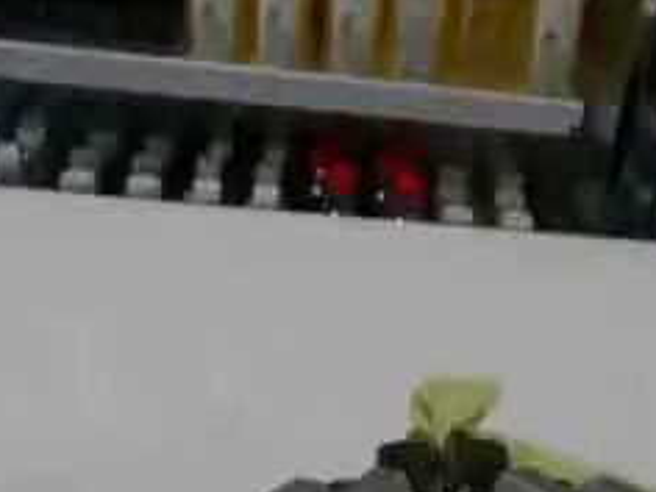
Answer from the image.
- Say which is nearer to the lens: the surface at (448, 37) or the surface at (37, 284).
- The surface at (37, 284).
- Tell me the distance from the viewpoint to the surface at (307, 98). A rough figure will do.
- 97 centimeters.
- I need to know if the surface at (384, 287) is closer than 64 centimeters to the camera. Write 1 for yes and 0 for no.
- 1
- Tell me if the surface at (398, 51) is farther away than the surface at (90, 479). Write 1 for yes and 0 for no.
- 1
- Camera-to-surface at (12, 284) range? A rough figure will do.
- 40 centimeters.
